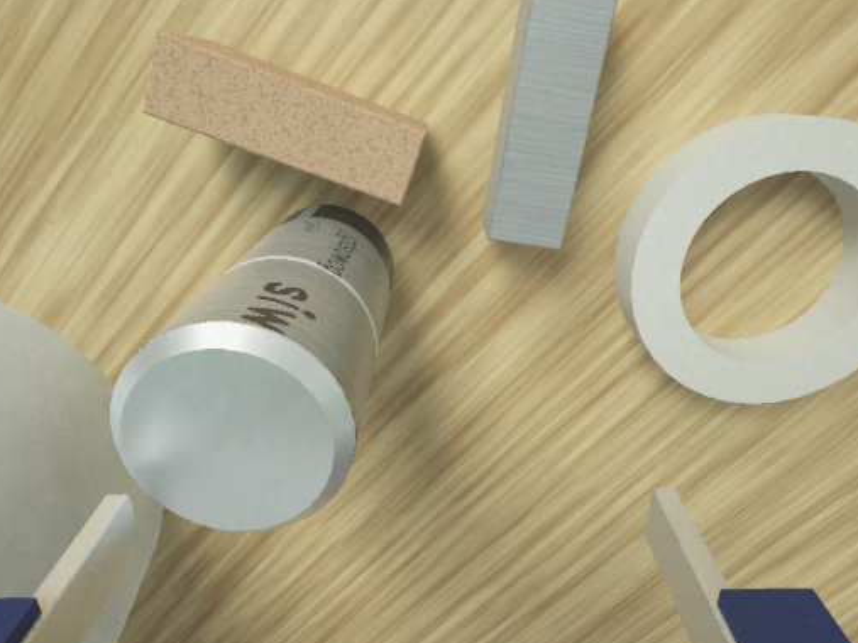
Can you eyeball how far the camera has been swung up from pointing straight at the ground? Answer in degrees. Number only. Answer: 22
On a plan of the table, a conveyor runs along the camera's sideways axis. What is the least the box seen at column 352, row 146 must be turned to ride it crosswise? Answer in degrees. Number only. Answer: 72
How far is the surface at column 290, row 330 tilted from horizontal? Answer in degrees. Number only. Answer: 89
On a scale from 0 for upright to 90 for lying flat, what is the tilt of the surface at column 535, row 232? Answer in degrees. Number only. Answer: 90
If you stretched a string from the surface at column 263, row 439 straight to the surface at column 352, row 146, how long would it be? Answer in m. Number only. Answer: 0.102
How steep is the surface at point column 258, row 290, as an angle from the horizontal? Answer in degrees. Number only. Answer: 90
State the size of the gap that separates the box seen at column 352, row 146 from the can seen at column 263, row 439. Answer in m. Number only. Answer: 0.016
